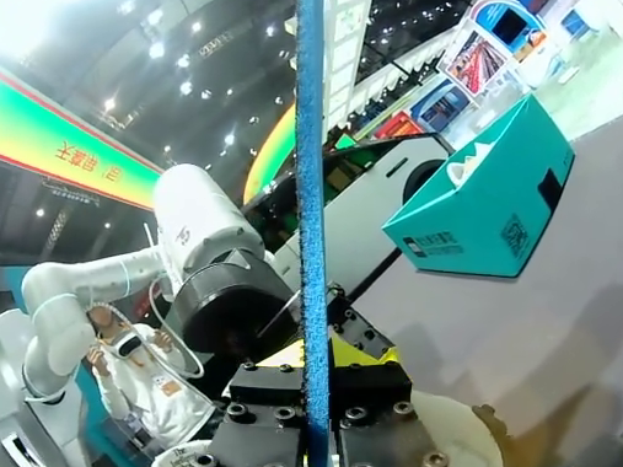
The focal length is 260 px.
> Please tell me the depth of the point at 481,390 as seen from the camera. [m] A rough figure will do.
About 0.17 m.
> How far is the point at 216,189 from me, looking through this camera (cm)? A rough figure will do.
About 30 cm.
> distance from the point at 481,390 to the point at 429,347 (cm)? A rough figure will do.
About 14 cm.
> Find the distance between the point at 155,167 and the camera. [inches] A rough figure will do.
About 212 in.
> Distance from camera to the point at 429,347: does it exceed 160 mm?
Yep.
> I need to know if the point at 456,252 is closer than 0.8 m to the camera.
Yep.
